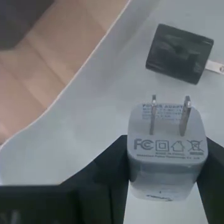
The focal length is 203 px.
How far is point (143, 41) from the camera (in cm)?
17.0
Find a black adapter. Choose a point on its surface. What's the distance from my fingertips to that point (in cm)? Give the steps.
Where the fingertips would meet: pixel (155, 146), depth: about 10.9 cm
Black adapter: pixel (180, 55), depth: about 14.4 cm
Forward = object depth - fingertip depth = 14.4 - 10.9 = 3.5 cm
Right of the fingertips: about 2.2 cm
Down from the fingertips: about -5.9 cm
Straight-line distance = sqrt(forward^2 + right^2 + down^2) = sqrt(3.5^2 + 2.2^2 + (-5.9)^2) = 7.2 cm
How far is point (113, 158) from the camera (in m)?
0.074
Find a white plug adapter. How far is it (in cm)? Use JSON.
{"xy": [164, 146], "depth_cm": 7.6}
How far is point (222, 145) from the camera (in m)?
0.180
